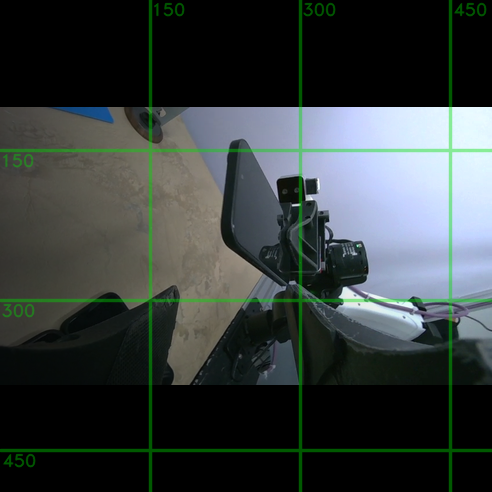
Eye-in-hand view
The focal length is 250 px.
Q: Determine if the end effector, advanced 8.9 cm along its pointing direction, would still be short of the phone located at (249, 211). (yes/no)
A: No.
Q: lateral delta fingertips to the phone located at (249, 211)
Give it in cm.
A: Roughly 0.8 cm to the right for the phone located at (249, 211).
